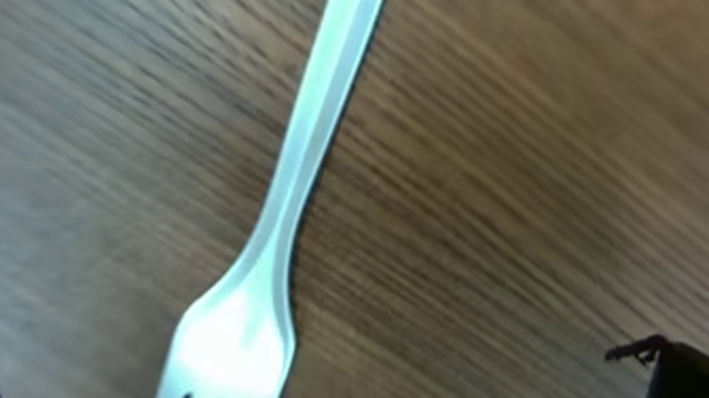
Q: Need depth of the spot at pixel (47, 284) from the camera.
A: It's 15.7 cm away.
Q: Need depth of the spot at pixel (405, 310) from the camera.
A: It's 16.4 cm away.
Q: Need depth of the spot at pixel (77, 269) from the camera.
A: It's 15.7 cm away.
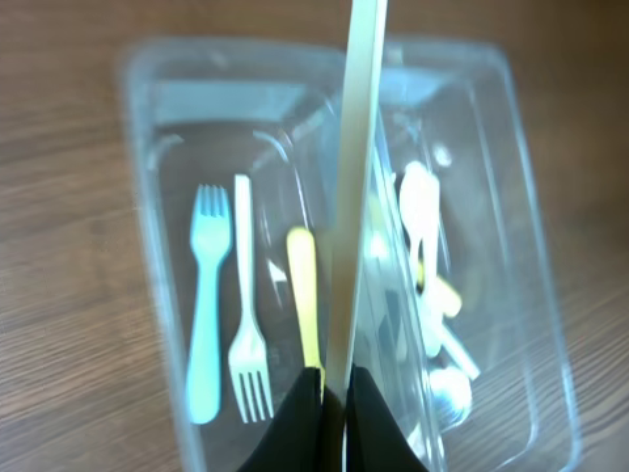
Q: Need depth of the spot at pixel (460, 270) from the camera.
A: It's 40.0 cm away.
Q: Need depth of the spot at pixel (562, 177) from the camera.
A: It's 48.0 cm away.
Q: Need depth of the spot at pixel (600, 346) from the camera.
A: It's 47.9 cm away.
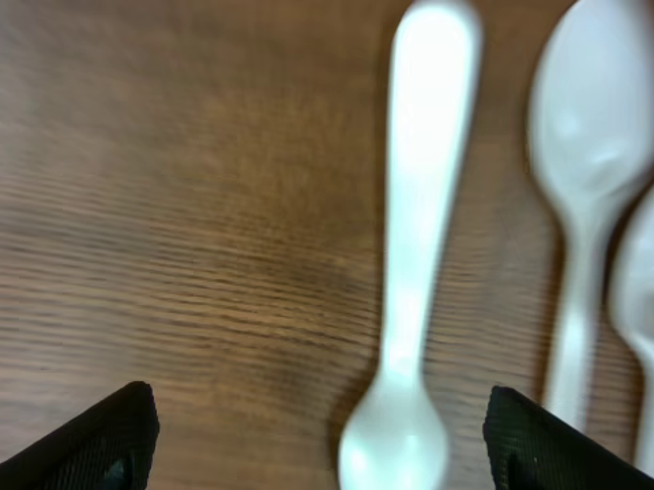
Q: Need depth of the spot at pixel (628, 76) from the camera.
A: It's 12.4 cm away.
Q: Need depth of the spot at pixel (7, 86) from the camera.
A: It's 11.2 cm away.
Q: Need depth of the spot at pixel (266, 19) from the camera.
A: It's 11.5 cm away.
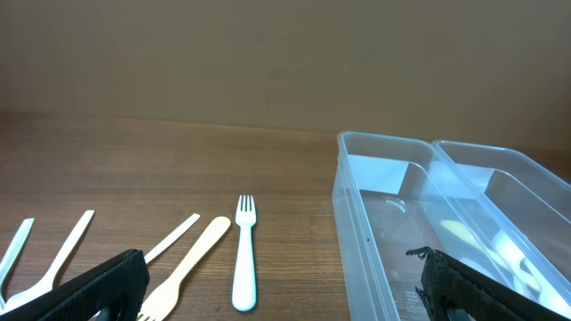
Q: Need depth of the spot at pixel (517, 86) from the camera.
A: It's 60.6 cm away.
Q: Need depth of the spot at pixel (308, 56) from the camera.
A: It's 54.8 cm away.
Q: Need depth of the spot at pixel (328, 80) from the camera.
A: It's 57.6 cm away.
